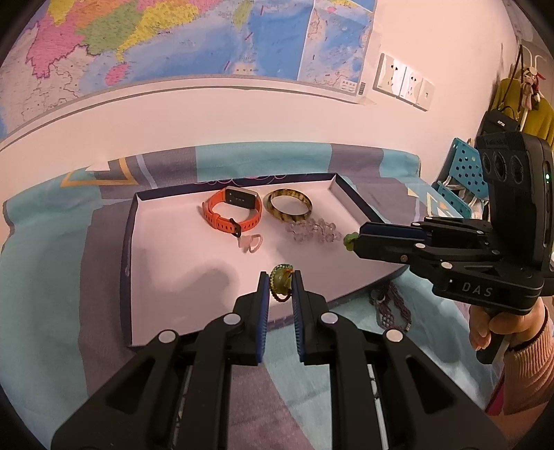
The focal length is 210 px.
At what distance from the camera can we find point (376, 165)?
0.470 metres

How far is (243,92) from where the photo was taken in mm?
275

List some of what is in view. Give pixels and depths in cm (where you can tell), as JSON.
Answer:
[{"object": "dark braided cord", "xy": [387, 306]}, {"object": "tray", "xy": [126, 242], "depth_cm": 17.2}, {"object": "clear bead bracelet", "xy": [313, 230]}]

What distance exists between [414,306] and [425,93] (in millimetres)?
543

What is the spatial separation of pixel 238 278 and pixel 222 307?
3.4cm

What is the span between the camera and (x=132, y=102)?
210 mm

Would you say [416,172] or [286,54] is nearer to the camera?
[286,54]

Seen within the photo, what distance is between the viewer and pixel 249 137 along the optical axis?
33.1cm

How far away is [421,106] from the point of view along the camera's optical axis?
0.418m

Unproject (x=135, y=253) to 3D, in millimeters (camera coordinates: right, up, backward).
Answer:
(-148, -31, -183)

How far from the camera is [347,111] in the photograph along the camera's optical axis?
368 mm

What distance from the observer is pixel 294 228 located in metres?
0.256

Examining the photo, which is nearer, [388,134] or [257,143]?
[257,143]

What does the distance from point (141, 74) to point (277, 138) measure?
251 millimetres

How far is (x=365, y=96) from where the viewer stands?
0.354 m

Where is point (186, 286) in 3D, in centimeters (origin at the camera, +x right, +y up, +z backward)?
(-8.7, -5.9, -18.1)

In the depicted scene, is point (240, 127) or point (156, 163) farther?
point (240, 127)

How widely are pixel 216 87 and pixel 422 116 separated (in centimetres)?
55.3
